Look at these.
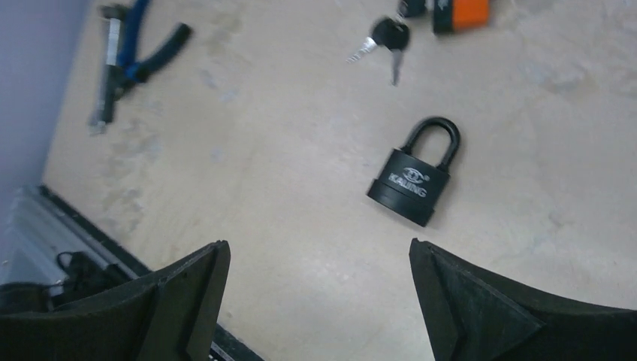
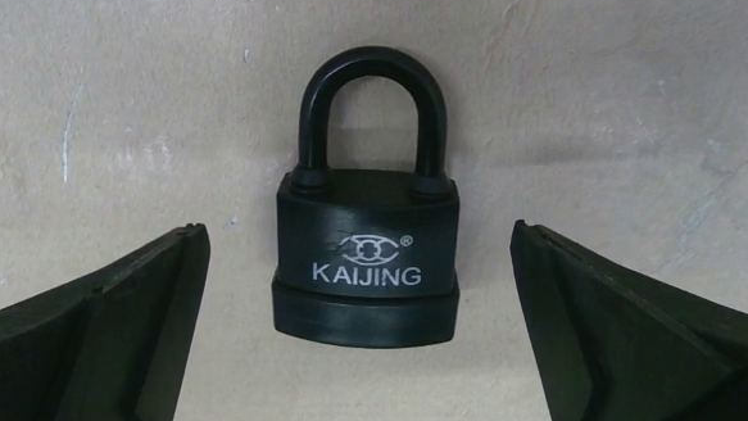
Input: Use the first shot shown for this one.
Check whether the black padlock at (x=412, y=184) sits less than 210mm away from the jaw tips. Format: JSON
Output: {"estimate": true}
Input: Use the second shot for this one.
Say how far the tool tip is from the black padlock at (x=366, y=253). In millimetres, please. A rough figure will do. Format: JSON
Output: {"estimate_mm": 11}
